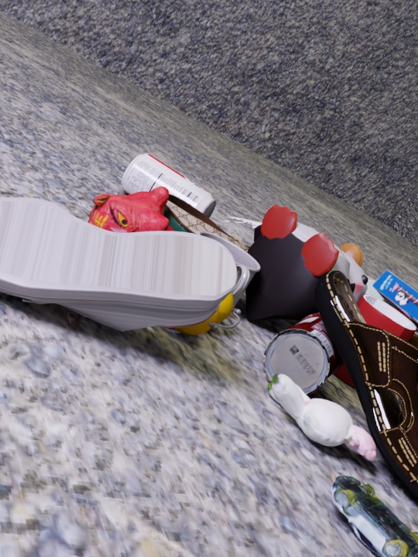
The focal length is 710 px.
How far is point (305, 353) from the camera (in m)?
0.729
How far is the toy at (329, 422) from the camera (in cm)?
65.9
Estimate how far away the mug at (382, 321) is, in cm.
91.0
